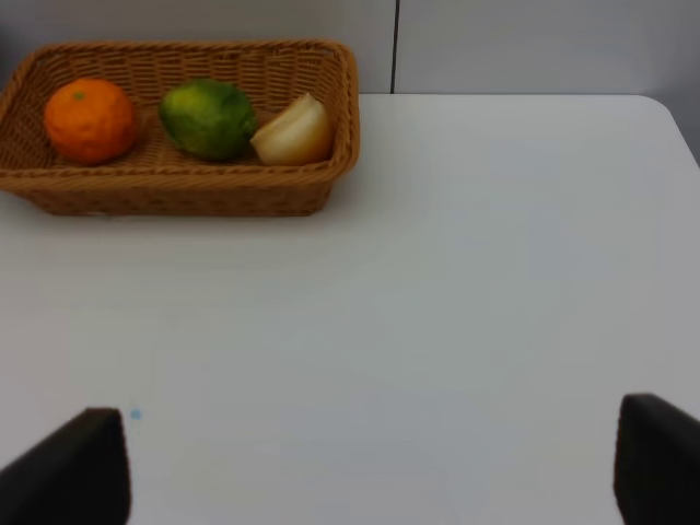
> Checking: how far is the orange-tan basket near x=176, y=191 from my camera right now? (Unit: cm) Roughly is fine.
51 centimetres
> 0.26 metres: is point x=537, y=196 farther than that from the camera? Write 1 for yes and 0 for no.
1
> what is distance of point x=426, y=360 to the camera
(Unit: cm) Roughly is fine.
45 centimetres
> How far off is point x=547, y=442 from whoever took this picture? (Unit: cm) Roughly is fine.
40 centimetres
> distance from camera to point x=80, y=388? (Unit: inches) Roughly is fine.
17 inches
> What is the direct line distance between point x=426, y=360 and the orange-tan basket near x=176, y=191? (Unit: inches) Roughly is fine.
9 inches
